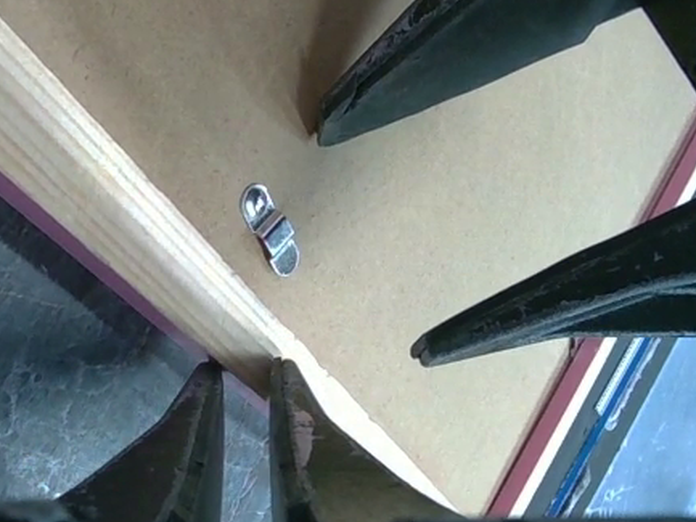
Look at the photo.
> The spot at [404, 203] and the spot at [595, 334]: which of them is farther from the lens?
The spot at [404, 203] lies farther out.
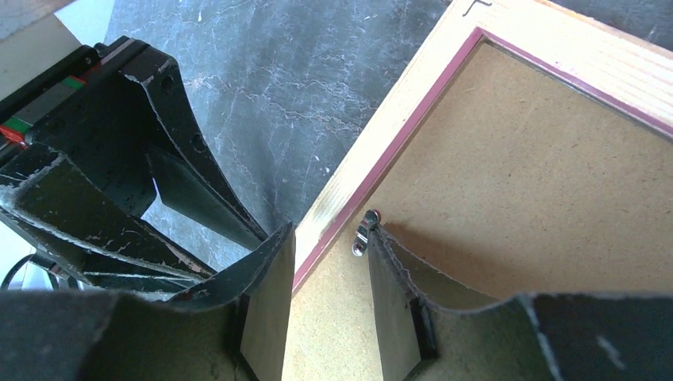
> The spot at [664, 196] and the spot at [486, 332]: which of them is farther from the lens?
The spot at [664, 196] lies farther out.
